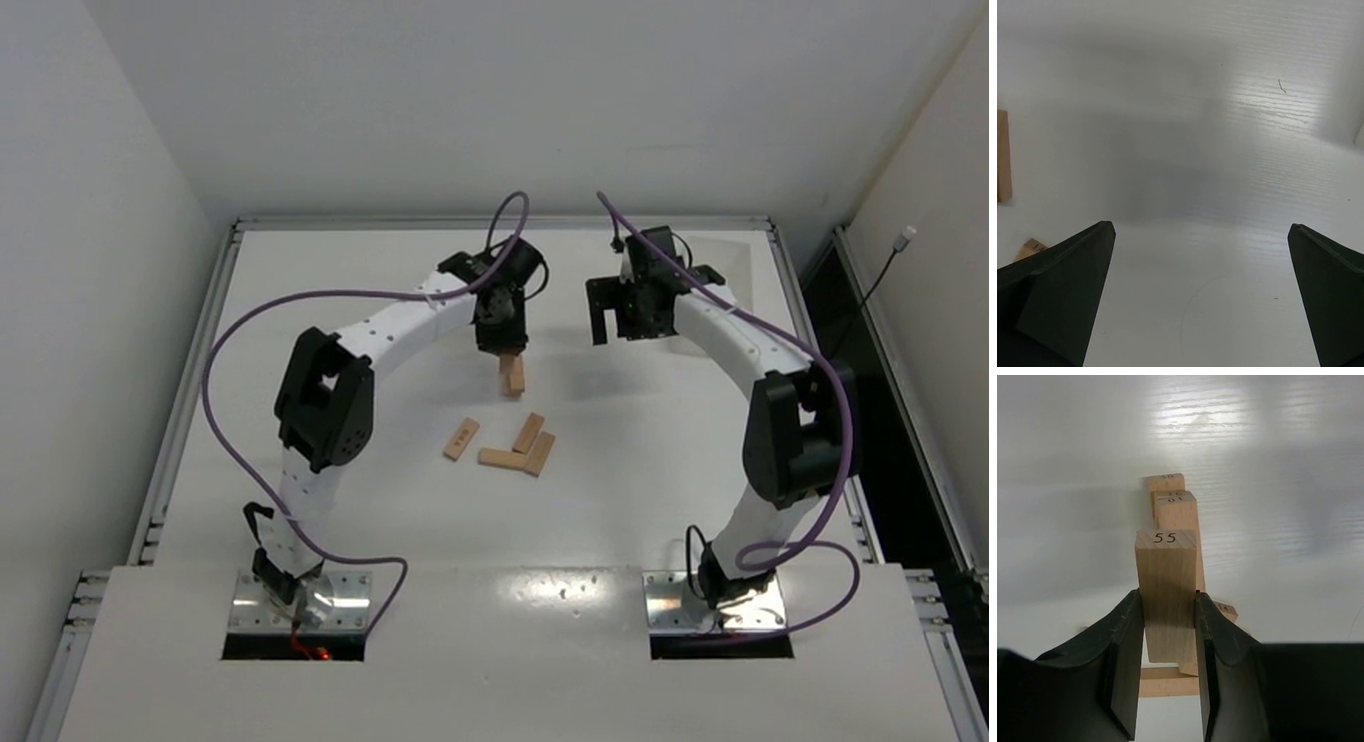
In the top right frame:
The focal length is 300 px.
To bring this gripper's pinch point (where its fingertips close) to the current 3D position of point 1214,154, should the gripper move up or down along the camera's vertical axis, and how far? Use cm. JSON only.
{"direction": "up", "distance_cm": 4.7}

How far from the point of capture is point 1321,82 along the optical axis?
8.60 inches

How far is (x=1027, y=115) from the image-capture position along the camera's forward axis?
25.1cm

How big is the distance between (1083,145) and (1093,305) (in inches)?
6.18

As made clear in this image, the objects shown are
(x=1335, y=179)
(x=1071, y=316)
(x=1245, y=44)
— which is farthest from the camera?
(x=1335, y=179)

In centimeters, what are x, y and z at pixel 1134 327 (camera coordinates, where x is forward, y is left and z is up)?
(30.2, 4.6, -14.3)

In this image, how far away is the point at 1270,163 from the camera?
0.240 m

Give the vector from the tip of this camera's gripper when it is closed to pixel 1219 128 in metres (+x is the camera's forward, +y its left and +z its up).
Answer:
(0.088, -0.022, 0.067)

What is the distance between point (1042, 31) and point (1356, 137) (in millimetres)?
252

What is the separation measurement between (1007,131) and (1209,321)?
0.248 meters

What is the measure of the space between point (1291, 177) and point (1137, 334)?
216 mm

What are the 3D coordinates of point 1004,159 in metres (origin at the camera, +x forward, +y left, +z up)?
(0.257, 0.144, 0.020)

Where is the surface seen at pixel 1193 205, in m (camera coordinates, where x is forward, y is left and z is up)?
(0.258, -0.011, -0.019)

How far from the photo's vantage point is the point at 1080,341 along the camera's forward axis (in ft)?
0.372

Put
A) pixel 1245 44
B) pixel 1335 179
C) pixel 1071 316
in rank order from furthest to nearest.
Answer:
pixel 1335 179 → pixel 1245 44 → pixel 1071 316

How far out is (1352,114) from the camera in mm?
222

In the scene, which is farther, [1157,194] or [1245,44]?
[1157,194]

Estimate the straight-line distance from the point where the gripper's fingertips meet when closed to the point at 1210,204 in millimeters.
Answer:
109

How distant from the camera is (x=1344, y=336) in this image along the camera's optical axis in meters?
0.087

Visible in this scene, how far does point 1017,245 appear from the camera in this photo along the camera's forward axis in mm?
287

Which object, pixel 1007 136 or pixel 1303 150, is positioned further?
pixel 1007 136

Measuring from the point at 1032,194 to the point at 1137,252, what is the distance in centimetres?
10.5

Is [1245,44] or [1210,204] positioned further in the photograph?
[1210,204]

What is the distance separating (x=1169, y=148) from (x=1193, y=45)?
0.259 feet

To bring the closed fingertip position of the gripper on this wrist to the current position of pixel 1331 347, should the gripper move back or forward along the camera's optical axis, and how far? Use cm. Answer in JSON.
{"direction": "back", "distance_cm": 5.3}

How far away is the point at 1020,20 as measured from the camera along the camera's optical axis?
23.0 cm

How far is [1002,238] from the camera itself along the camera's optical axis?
11.28 inches
